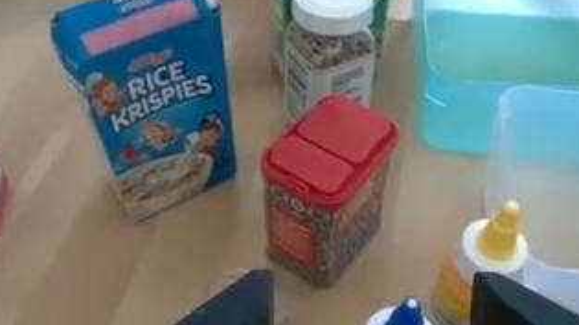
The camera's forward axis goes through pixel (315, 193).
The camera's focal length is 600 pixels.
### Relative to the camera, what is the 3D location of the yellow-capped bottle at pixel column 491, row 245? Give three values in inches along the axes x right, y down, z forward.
(2.7, 0.8, 9.2)

